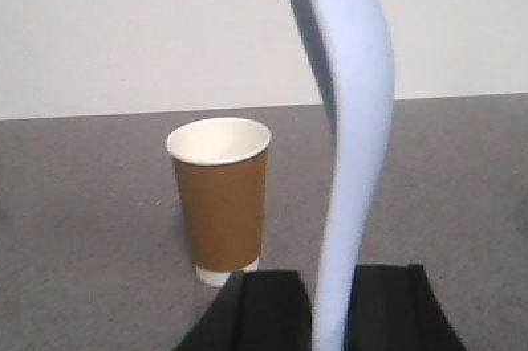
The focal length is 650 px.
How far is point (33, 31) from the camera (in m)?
0.887
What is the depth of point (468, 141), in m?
0.859
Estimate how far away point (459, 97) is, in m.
1.000
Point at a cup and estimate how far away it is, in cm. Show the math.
Pixel: (232, 201)
Edge pixels: (182, 209), (265, 190)
Span in the image = √((265 - 182)² + (209 - 190)²) = 85 px
True span ≈ 7.1 cm
Distance = focal length × true span / span in the image = 650 × 7.1 / 85 = 54.3 cm
